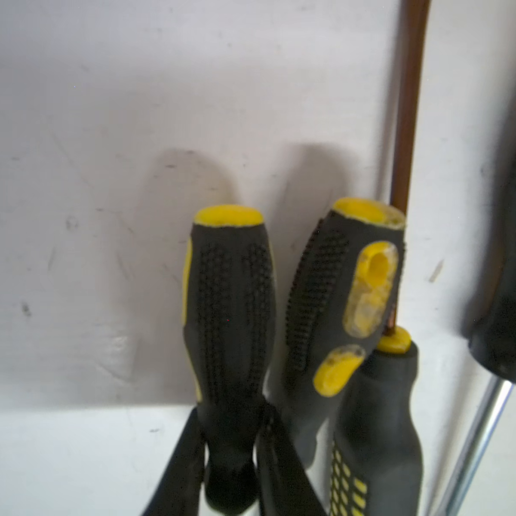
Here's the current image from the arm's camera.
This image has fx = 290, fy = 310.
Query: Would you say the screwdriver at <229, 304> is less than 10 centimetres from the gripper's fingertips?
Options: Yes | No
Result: Yes
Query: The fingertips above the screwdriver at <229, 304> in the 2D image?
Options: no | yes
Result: no
